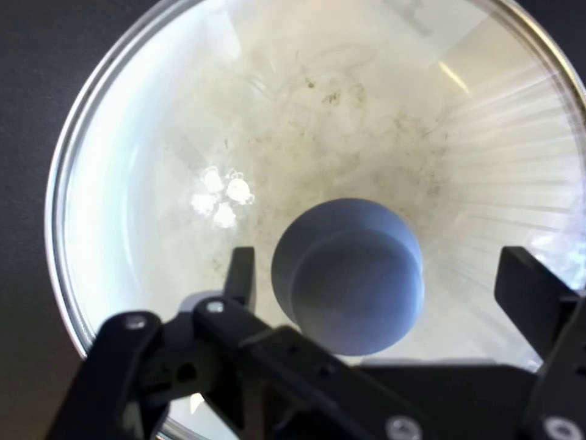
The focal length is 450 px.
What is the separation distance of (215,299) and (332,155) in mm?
177

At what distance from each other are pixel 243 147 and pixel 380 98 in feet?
0.289

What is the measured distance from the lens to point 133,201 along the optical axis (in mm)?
257

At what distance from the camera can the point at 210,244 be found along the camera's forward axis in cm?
28.9

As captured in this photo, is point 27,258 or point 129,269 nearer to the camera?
point 129,269

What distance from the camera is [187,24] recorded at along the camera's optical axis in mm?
199

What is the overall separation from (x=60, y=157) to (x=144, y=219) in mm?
73

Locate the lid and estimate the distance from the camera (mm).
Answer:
[340, 123], 274 mm

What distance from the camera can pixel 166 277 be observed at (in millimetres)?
285

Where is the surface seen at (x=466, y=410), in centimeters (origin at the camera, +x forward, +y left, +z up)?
(8.4, -3.3, -3.6)

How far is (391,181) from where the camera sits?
0.938ft

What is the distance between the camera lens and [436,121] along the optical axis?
0.272m

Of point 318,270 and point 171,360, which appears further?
point 318,270

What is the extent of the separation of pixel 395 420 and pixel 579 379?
3.9cm

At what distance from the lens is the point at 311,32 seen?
0.256 meters

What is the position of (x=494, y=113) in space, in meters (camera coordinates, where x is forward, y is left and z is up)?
(0.241, -0.108, 0.057)

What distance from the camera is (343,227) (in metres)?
0.180

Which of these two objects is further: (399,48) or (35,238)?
(35,238)
